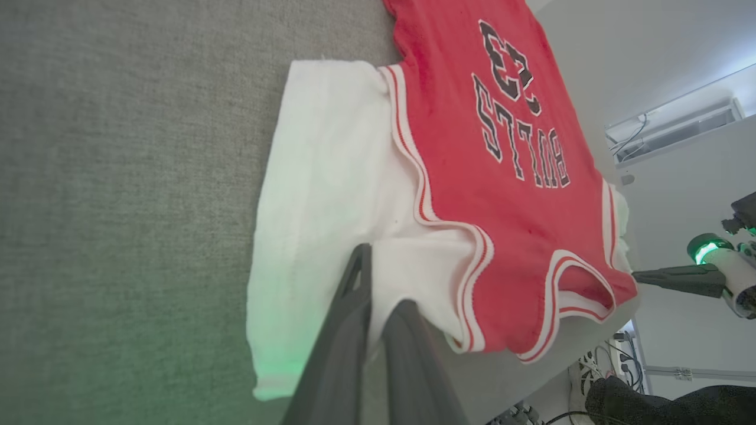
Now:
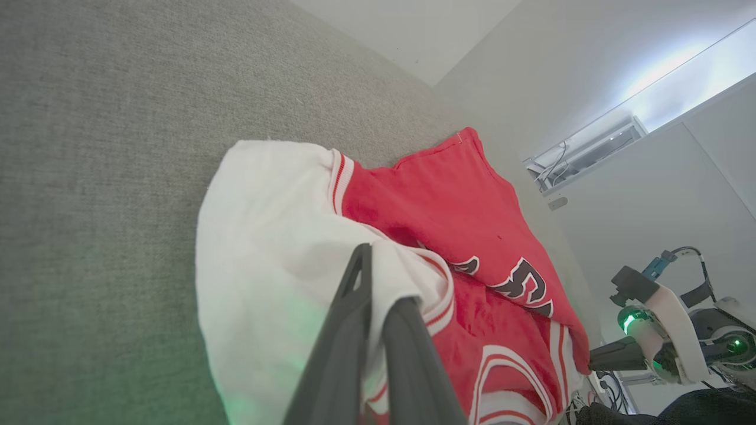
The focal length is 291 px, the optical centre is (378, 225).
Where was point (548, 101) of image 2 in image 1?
[640, 64]
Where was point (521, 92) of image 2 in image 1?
[612, 49]
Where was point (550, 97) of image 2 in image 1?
[642, 60]
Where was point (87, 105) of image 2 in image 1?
out of view
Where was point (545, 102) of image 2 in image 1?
[635, 65]
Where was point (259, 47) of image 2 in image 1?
out of view
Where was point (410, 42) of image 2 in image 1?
out of view
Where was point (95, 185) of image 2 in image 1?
[295, 21]
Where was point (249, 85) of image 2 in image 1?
out of view
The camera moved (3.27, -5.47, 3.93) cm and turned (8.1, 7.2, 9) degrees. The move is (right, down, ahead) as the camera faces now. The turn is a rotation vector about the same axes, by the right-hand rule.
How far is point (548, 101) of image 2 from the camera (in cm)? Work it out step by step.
Same point in image 1: (640, 64)
Lens distortion: too large to triangulate
Estimated depth ≈ 100.8 cm
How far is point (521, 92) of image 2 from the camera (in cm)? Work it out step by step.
Same point in image 1: (612, 49)
Lens distortion: too large to triangulate
Estimated depth ≈ 92.6 cm
